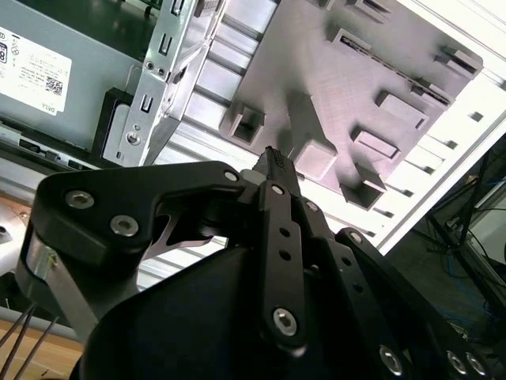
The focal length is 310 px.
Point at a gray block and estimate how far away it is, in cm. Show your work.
Pixel: (387, 102)
Endpoints: (378, 96), (424, 124)
Apparent span = sqrt((424 - 378)^2 + (124 - 96)^2) = 54 px
Physical span ≈ 6.2 cm
Depth = focal length * physical span / apparent span = 310 * 6.2 / 54 = 35.6 cm
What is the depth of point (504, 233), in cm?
129.8
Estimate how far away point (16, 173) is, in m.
0.426
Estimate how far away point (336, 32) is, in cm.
31.3
